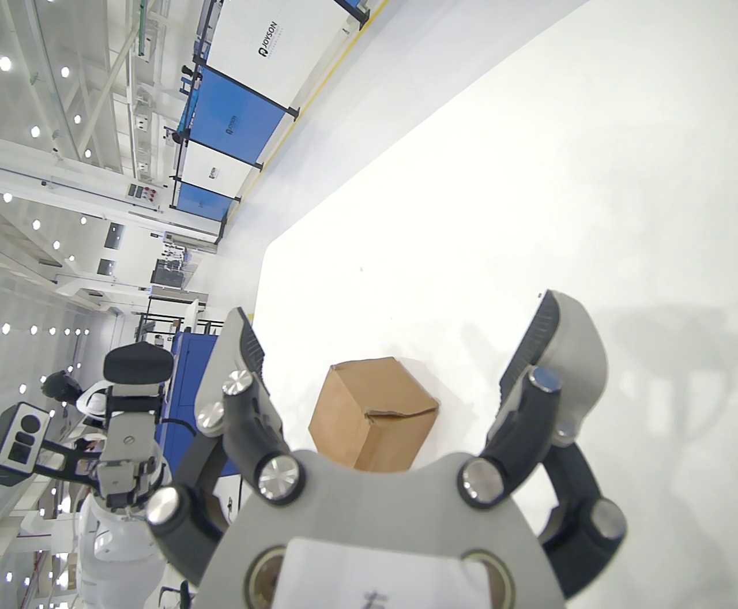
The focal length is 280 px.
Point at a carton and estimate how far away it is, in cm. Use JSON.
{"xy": [370, 403], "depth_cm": 22.6}
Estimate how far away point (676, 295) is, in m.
0.155
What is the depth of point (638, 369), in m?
0.162
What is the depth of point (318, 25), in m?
2.547
